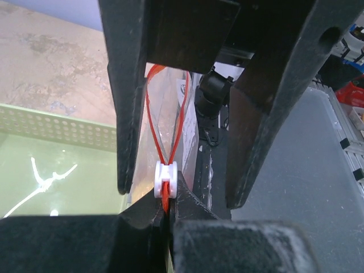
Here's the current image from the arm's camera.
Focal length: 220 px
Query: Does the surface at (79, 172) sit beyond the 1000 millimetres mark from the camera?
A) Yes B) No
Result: B
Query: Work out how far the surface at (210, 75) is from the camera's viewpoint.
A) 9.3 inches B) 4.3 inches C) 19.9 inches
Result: C
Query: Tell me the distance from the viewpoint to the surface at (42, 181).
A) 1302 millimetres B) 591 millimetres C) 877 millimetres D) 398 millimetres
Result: D
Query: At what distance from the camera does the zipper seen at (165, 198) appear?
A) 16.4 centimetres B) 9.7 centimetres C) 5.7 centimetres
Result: B
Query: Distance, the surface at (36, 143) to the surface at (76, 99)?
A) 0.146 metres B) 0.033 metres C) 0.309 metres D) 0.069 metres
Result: A
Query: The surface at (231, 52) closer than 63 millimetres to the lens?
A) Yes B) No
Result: B
